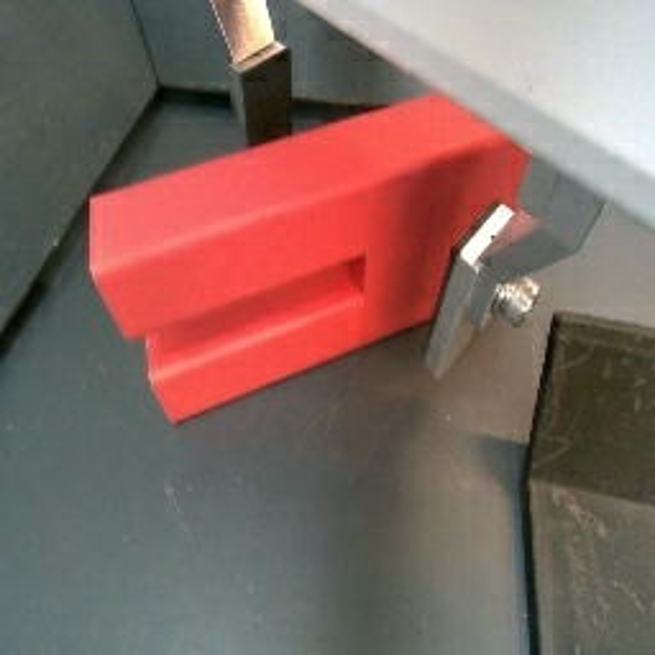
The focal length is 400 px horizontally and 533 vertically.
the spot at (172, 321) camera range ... 12 centimetres
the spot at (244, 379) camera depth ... 15 centimetres
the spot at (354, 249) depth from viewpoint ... 13 centimetres
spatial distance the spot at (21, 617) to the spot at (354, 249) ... 13 centimetres
